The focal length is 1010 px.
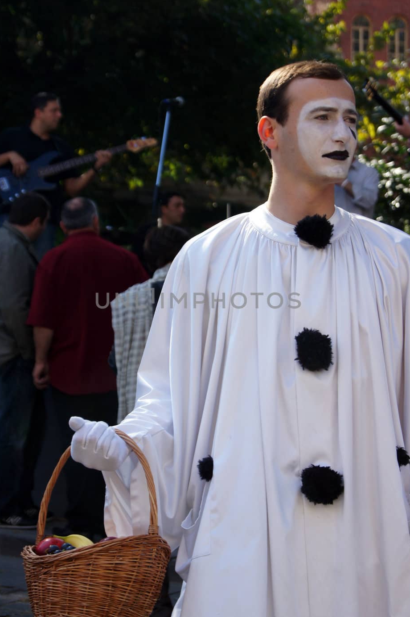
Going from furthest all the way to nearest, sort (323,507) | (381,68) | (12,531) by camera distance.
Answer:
(381,68), (12,531), (323,507)

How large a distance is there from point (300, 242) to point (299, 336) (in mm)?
304

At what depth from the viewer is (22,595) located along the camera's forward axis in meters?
5.52

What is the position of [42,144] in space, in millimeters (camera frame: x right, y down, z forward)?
(-1408, -1415, 8709)

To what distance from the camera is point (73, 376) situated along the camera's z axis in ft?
20.9

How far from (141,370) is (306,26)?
1560 centimetres

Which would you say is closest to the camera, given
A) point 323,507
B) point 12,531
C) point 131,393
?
point 323,507

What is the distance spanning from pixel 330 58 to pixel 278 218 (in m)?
14.9

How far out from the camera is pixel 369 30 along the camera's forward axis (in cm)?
4666

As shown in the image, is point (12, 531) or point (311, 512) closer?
point (311, 512)

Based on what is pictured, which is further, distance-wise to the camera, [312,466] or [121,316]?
[121,316]

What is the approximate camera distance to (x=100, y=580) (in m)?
2.83

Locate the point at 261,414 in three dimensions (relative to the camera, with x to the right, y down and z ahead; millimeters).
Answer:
(157, 293, 2803)

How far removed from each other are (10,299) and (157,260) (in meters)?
1.68

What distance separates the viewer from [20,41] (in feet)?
51.0

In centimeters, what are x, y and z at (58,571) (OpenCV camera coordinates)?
(-42, 75, 287)

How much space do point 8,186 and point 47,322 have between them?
2543mm

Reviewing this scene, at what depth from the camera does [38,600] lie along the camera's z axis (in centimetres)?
289

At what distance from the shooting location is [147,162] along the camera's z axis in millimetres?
16485

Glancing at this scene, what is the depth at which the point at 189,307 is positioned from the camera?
10.0 ft

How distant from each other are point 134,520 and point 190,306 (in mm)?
655

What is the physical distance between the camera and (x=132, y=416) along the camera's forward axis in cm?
298
